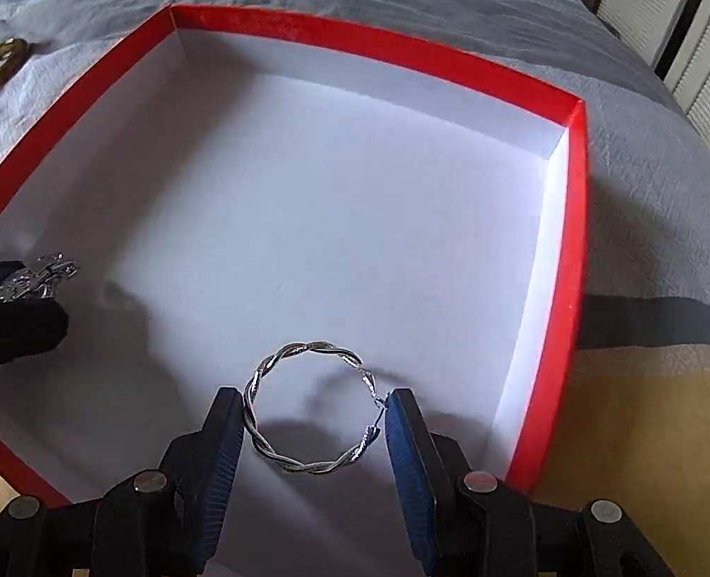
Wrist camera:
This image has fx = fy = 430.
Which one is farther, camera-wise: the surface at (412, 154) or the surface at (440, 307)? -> The surface at (412, 154).
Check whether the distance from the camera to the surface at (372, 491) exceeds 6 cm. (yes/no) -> Yes.
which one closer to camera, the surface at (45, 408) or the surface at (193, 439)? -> The surface at (193, 439).
